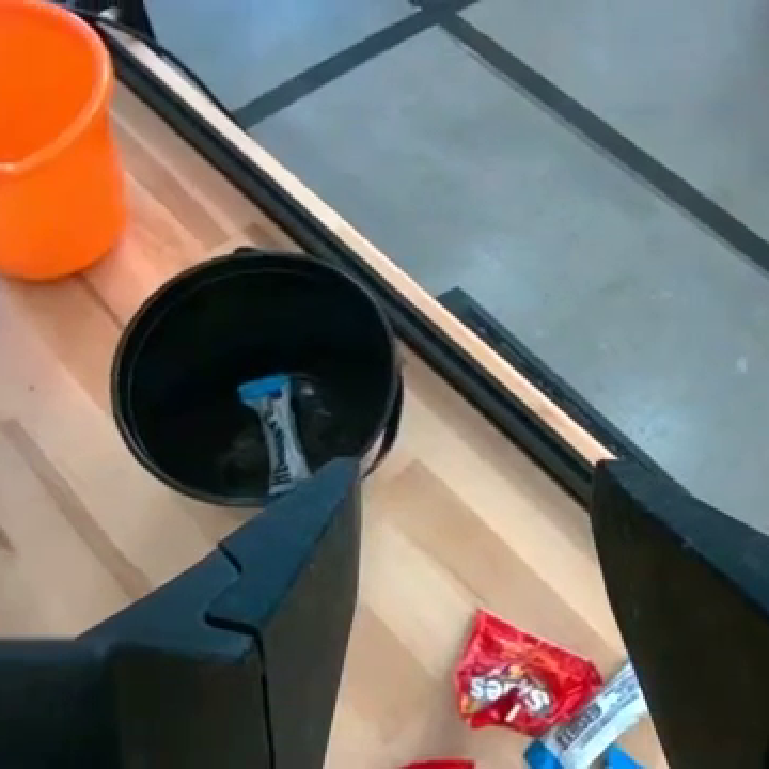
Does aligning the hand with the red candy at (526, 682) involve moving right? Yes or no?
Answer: yes
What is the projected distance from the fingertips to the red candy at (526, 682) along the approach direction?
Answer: approx. 8.2 inches
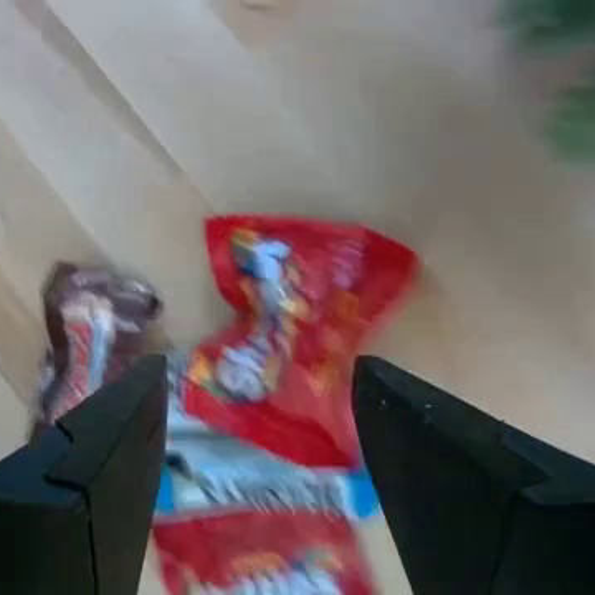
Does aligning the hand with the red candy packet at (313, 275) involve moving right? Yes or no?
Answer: yes
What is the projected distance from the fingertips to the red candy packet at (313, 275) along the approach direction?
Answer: approx. 2.6 inches
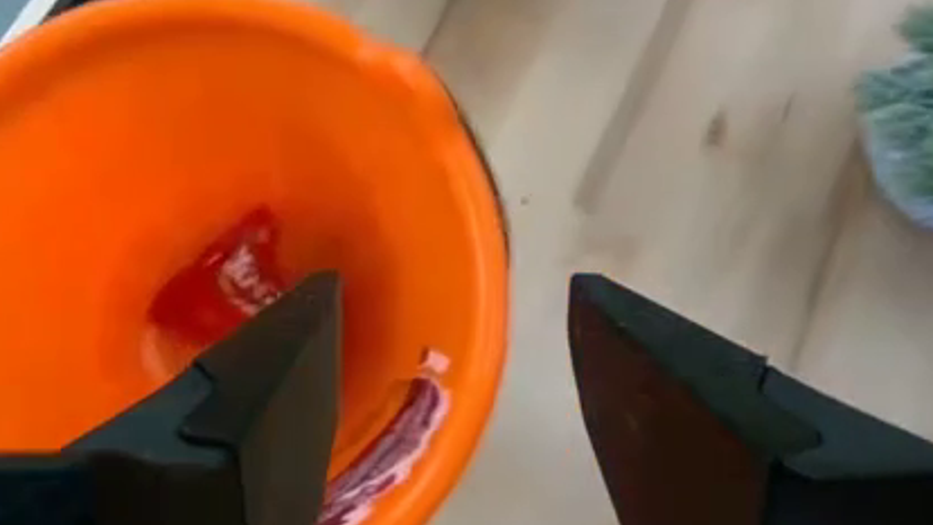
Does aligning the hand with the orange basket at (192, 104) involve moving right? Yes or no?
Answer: no
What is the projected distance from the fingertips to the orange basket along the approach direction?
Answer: approx. 5.5 inches
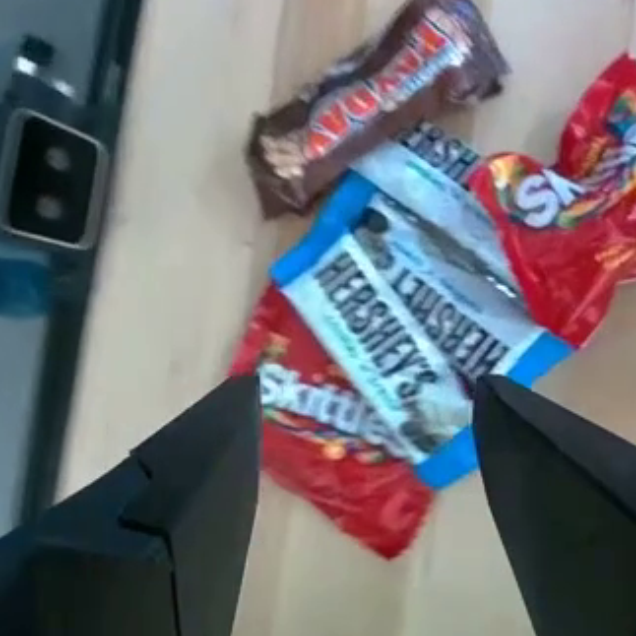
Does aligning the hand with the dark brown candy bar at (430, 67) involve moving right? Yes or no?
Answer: yes
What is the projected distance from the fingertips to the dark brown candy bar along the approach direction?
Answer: approx. 4.6 inches
